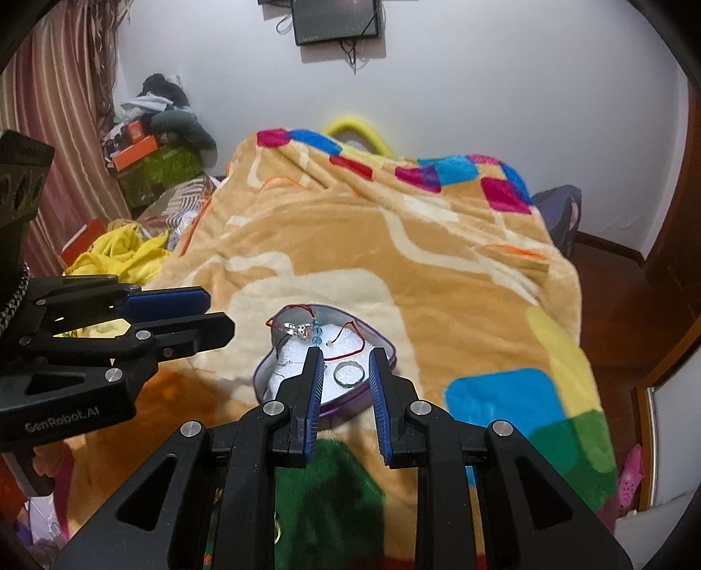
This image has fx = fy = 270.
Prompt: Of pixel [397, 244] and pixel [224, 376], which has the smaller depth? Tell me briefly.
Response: Going with pixel [224, 376].

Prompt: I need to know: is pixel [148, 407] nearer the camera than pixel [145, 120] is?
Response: yes

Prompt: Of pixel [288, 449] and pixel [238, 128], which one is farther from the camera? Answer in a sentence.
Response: That's pixel [238, 128].

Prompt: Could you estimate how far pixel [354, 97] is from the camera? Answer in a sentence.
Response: It's about 105.3 cm away.

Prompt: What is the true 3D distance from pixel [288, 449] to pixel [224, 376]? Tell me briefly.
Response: Looks like 16.1 cm.

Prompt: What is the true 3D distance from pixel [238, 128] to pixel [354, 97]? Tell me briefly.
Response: Approximately 71.2 cm.

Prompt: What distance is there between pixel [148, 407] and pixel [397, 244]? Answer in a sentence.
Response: They're about 28.6 cm apart.

